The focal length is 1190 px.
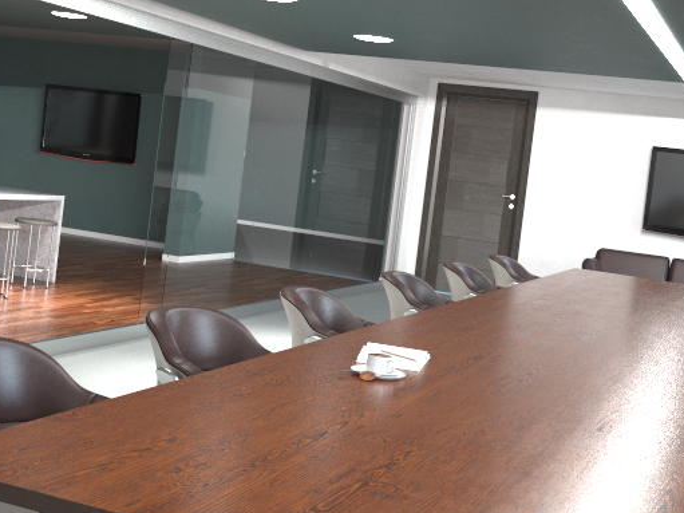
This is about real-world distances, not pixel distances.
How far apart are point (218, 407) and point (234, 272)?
6072 millimetres

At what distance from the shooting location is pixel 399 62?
427 inches

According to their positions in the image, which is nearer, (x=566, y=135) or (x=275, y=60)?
(x=275, y=60)

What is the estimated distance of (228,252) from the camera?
8445 millimetres

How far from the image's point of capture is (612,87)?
1094 cm

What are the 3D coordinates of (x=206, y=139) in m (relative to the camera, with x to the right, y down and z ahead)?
(-0.90, -0.78, 7.87)

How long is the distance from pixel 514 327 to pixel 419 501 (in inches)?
101

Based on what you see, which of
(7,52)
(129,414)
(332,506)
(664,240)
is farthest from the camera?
(7,52)

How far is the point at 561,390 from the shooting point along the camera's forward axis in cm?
332

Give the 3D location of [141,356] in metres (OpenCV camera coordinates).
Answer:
(-1.15, 0.57, 6.79)

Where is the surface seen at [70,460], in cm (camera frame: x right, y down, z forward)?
(-46, 34, 202)

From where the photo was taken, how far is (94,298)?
886 centimetres

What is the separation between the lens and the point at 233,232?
8479mm

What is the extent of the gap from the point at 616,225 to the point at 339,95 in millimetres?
3272

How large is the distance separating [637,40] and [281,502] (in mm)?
4652

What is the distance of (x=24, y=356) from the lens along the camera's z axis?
2.75 m

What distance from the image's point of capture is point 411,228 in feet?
40.4

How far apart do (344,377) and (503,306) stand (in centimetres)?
227

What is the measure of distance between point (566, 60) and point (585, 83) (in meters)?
3.52

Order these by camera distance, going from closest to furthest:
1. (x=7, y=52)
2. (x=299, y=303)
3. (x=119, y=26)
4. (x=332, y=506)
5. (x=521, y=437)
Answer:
(x=332, y=506)
(x=521, y=437)
(x=299, y=303)
(x=119, y=26)
(x=7, y=52)

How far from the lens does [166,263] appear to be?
7.61 metres

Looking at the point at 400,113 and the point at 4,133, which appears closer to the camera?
the point at 400,113

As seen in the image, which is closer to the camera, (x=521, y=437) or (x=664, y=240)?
(x=521, y=437)
